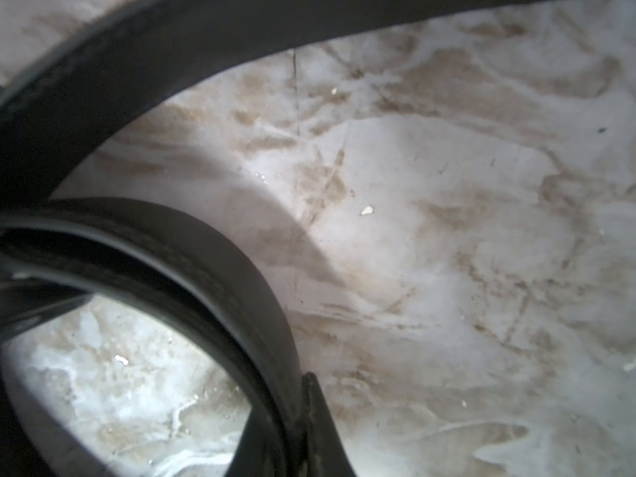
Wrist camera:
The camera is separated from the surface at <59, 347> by 8.6 cm.
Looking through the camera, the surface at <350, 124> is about 8.6 cm away.
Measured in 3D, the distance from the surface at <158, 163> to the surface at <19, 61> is 5.0 cm.
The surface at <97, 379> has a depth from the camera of 9.0 cm.
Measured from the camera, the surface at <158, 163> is 8.1 cm away.
